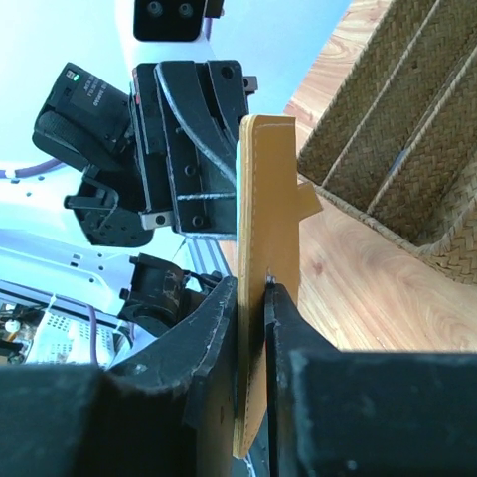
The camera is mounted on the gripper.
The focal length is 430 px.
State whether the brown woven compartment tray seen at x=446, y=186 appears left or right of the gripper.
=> right
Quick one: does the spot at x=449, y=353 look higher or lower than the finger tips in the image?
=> lower
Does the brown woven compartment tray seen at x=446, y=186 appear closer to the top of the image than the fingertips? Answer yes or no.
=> yes
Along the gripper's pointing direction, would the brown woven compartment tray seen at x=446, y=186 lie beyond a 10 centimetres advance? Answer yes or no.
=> yes
